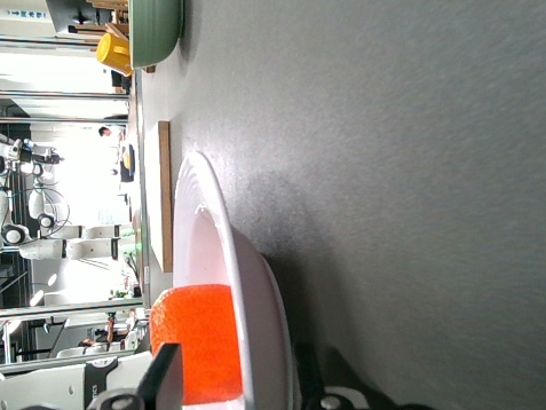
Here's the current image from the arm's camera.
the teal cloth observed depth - Not in view.
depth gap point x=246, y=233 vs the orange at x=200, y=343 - 7.2 centimeters.
